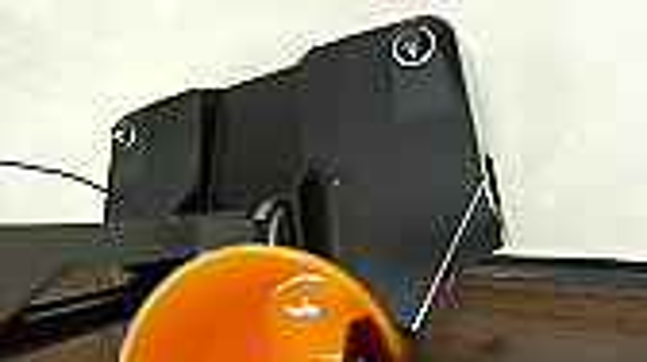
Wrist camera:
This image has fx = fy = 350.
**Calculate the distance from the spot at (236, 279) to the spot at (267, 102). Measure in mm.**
481 millimeters.

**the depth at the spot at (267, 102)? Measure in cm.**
59.2 centimeters.

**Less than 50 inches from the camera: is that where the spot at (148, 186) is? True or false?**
True.

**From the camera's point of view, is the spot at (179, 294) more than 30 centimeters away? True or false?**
False.

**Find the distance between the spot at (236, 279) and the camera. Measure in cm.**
14.8 centimeters.

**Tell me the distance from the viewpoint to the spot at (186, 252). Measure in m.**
0.318 meters.

